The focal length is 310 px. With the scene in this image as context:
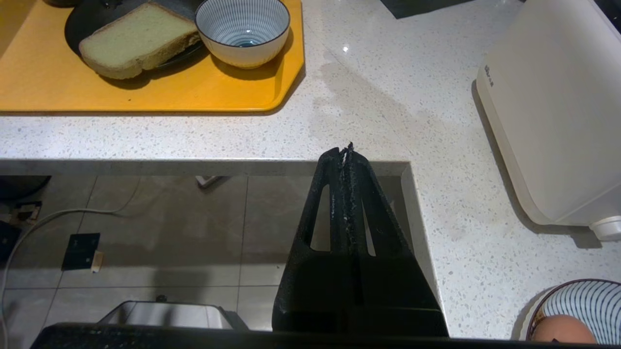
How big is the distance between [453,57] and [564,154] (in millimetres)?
251

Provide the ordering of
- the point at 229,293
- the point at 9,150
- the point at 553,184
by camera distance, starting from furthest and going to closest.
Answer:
the point at 229,293 > the point at 9,150 > the point at 553,184

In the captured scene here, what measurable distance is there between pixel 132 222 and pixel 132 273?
193 millimetres

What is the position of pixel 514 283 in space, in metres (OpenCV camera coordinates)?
(0.202, 0.111, 0.313)

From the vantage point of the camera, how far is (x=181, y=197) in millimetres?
1233

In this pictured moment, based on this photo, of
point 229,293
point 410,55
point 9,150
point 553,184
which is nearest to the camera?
point 553,184

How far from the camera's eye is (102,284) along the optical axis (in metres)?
1.051

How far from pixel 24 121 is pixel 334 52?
15.73 inches

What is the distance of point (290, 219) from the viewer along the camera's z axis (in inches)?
48.09

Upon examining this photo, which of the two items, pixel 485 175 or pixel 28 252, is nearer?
pixel 485 175

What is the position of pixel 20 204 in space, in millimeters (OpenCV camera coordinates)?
(-1102, 119, 1167)

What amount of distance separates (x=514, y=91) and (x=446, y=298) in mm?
236

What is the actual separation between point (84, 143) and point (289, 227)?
0.898m

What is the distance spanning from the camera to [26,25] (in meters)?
0.439

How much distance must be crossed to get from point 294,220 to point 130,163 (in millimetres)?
892

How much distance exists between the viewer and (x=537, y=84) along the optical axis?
312 millimetres

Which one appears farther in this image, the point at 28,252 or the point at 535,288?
the point at 28,252

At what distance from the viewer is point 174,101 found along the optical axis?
39.3cm

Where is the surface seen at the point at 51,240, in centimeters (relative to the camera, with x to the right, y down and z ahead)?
(-94.1, 24.0, 111.2)

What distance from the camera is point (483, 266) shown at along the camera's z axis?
320 mm

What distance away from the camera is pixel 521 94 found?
13.18 inches

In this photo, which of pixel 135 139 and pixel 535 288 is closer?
pixel 535 288

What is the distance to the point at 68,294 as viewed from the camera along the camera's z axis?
3.374 ft
